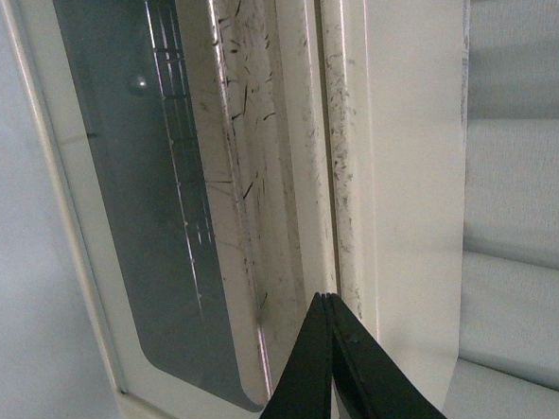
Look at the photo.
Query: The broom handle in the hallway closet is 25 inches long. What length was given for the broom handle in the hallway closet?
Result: 25 inches
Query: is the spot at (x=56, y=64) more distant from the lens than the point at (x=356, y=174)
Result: Yes.
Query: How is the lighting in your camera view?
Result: The lighting is fairly dim and greyish, though the main surfaces are still visible.
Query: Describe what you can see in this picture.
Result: A tilted close-up shows a white appliance-like object with a dark glassy panel and marked, stained edges, with pale folds of material on the right and dark pointed gripper tips at the bottom.
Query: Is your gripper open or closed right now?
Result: It looks closed.
